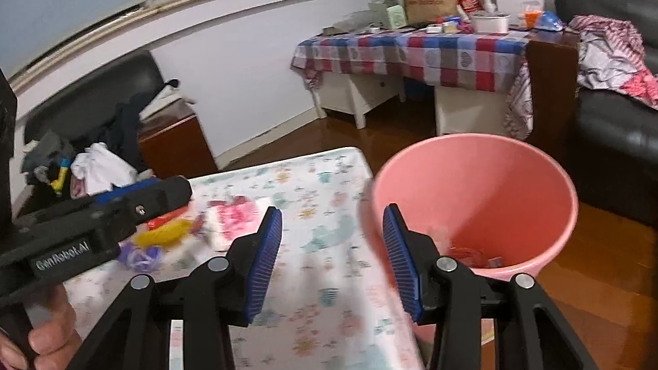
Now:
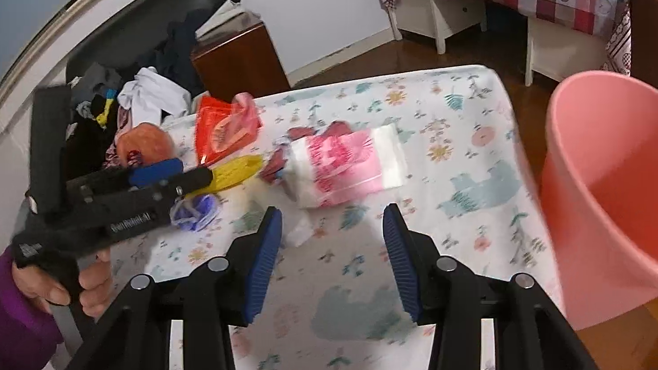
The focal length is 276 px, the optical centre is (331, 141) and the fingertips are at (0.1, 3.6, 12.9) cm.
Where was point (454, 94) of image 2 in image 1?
[324, 171]
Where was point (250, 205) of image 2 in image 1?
[184, 254]
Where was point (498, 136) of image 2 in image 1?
[348, 198]
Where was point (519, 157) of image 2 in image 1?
[361, 211]
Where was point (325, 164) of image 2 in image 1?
[228, 223]
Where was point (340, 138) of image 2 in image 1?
[237, 207]
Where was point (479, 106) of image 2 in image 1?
[341, 179]
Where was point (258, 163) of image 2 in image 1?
[189, 224]
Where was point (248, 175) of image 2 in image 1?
[182, 233]
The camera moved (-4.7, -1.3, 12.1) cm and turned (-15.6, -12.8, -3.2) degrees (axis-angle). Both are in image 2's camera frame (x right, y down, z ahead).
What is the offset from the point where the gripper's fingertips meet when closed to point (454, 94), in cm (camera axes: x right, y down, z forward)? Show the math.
Same point in image 1: (324, 171)
Lens distortion: too large to triangulate
Estimated depth ~ 25.9 cm
Right of the camera ~ 12.5 cm
Down from the camera ~ -4.8 cm
From the fingertips = (right, down, depth) - fingertips = (12.5, -4.8, 25.9) - (0.1, 3.6, 12.9) = (12.4, -8.4, 13.0) cm
Would the fingertips close on that exact spot? no
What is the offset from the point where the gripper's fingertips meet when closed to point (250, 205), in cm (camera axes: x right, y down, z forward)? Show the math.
Same point in image 1: (184, 254)
Lens distortion: too large to triangulate
Estimated depth ~ 24.0 cm
Right of the camera ~ -7.4 cm
Down from the camera ~ 5.8 cm
From the fingertips = (right, down, depth) - fingertips = (-7.4, 5.8, 24.0) - (0.1, 3.6, 12.9) = (-7.5, 2.2, 11.1) cm
Would the fingertips close on that exact spot? no
